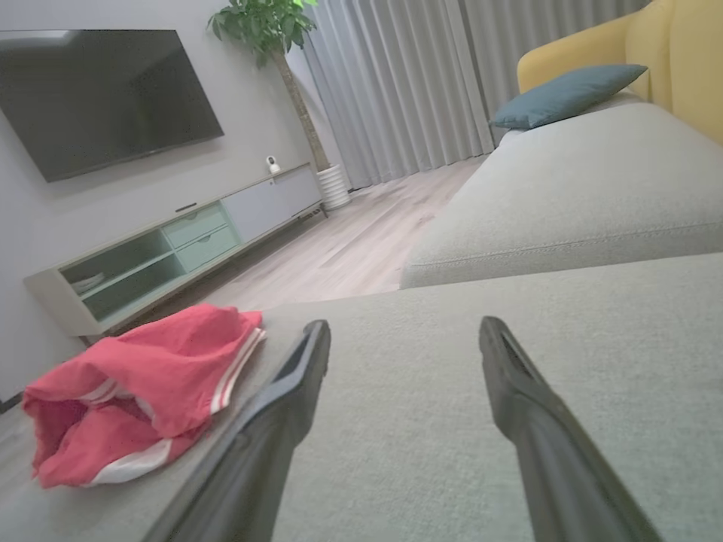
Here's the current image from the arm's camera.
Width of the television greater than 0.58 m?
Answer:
Yes.
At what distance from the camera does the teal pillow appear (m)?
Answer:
Around 1.38 m.
